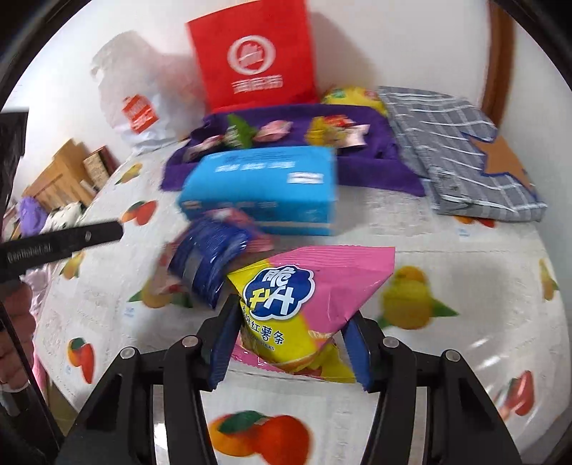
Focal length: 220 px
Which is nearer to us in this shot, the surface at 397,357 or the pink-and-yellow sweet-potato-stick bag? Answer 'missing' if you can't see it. The surface at 397,357.
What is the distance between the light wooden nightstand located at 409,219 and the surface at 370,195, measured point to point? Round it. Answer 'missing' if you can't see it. missing
